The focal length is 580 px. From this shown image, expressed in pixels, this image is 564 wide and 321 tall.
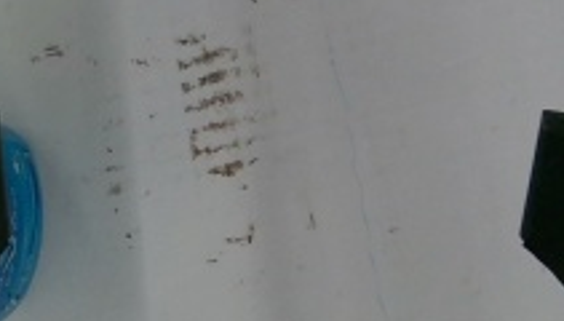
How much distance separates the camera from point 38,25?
0.272 metres

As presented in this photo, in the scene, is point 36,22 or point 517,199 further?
point 517,199

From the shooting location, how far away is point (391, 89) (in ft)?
0.970

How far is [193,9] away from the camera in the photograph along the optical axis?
0.928 feet

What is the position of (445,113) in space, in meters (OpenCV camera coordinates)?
(0.080, -0.024, 0.299)

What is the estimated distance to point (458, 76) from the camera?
0.301 m

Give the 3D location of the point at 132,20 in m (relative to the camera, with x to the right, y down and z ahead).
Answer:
(-0.075, -0.070, 0.279)

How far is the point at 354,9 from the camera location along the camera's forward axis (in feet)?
0.966

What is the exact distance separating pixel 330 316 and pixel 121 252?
103 millimetres

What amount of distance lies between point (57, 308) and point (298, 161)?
0.134 m

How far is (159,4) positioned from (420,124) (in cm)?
14.3

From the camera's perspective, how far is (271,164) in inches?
11.26

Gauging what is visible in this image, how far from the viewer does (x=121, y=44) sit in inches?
10.93

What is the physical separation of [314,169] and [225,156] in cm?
4.3

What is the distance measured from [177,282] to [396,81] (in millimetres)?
145

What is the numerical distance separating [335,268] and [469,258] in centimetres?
6.5

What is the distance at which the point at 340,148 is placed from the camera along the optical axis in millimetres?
291

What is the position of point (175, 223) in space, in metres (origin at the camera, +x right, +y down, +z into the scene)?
(-0.052, 0.030, 0.279)

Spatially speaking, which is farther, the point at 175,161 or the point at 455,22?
the point at 455,22

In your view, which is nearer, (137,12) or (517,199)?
(137,12)

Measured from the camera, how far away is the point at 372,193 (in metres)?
0.292
